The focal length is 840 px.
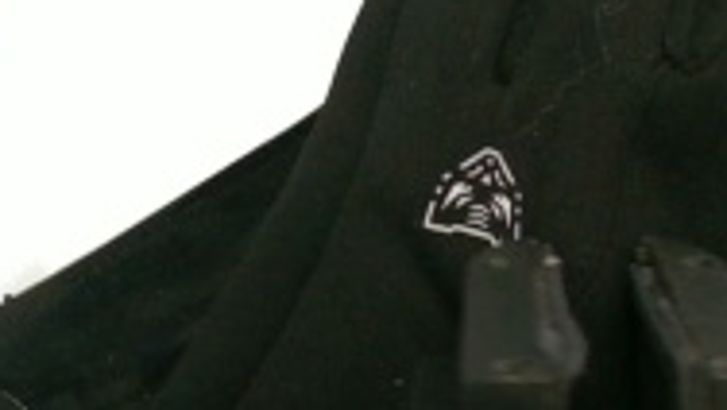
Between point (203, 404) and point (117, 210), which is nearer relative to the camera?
point (203, 404)

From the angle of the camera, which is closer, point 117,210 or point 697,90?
point 697,90

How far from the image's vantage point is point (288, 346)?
0.388 feet

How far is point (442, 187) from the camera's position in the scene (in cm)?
12.0

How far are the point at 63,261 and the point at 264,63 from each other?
0.049 meters

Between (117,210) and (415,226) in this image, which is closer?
(415,226)

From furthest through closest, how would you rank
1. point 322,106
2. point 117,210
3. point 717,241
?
1. point 117,210
2. point 322,106
3. point 717,241

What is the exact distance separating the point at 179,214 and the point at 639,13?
0.079 m

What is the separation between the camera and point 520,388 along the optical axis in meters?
0.072

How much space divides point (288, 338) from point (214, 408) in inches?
0.53

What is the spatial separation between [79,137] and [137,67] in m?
0.017

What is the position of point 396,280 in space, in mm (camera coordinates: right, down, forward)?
(5, 11, 118)

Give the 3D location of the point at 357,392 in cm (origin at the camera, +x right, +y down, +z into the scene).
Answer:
(0.0, 2.5, 11.2)

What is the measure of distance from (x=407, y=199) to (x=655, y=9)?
0.150 feet

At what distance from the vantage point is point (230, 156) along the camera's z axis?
0.155 meters

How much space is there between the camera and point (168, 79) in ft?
0.546

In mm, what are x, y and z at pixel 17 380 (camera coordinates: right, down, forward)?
(-48, 25, 129)

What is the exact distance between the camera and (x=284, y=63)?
0.162m

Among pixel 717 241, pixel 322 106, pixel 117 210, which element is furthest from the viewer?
pixel 117 210

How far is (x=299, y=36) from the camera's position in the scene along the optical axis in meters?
0.164

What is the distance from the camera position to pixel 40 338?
0.131 metres

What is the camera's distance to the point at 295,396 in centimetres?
11.4
